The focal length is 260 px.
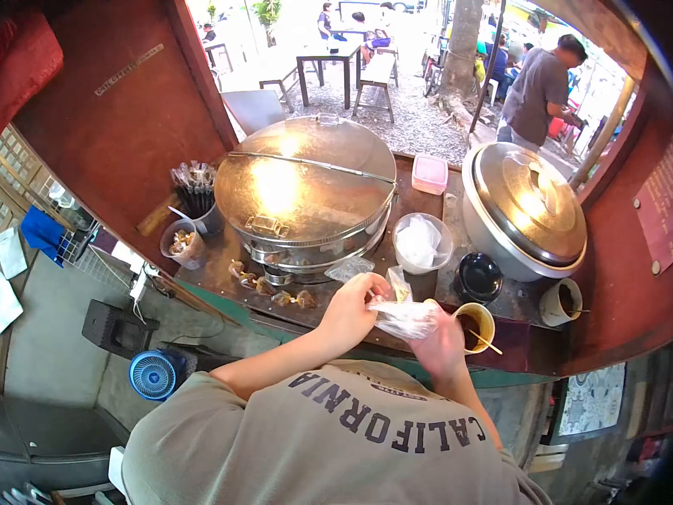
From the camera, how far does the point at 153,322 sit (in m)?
1.52

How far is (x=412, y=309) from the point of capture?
372mm

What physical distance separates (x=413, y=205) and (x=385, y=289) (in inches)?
16.66

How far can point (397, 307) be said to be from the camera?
1.236ft

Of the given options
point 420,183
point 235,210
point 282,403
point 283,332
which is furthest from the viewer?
point 420,183

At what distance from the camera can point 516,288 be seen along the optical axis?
582 millimetres

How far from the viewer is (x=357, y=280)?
1.192ft

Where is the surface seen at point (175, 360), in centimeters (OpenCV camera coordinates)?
(-72.1, 48.5, 93.3)

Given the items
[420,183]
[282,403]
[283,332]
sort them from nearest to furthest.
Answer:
[282,403] < [283,332] < [420,183]

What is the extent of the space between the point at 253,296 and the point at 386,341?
0.34 metres

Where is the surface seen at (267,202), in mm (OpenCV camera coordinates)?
(-328, -243, 1197)

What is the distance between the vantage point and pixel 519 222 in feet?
1.51

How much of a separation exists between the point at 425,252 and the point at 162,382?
3.523 feet

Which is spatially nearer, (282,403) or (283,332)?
(282,403)

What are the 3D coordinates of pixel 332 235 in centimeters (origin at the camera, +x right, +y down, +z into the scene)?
(-0.8, -3.0, 45.9)

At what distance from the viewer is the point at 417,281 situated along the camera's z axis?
62.6 cm

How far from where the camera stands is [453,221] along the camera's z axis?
0.68m

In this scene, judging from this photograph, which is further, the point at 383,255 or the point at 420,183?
the point at 420,183

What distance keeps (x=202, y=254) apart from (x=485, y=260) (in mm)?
737

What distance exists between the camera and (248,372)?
0.33 metres

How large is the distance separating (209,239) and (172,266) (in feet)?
0.48

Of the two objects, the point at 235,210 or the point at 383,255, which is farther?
the point at 383,255

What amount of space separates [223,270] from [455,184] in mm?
744
